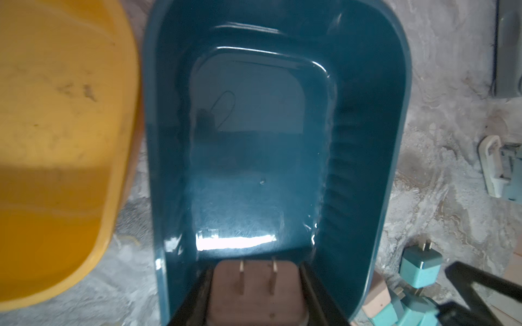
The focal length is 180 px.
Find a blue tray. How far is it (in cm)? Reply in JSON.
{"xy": [278, 84], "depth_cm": 16.4}
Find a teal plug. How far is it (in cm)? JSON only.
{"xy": [421, 263], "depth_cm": 24.6}
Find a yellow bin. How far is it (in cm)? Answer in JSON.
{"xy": [71, 121], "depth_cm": 13.1}
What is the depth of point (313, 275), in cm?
8.2
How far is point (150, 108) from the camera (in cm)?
8.8
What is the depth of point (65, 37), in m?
0.120
